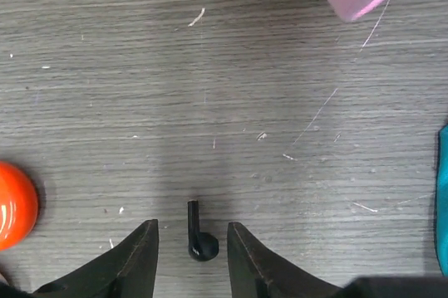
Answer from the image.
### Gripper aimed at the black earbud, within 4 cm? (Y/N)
Y

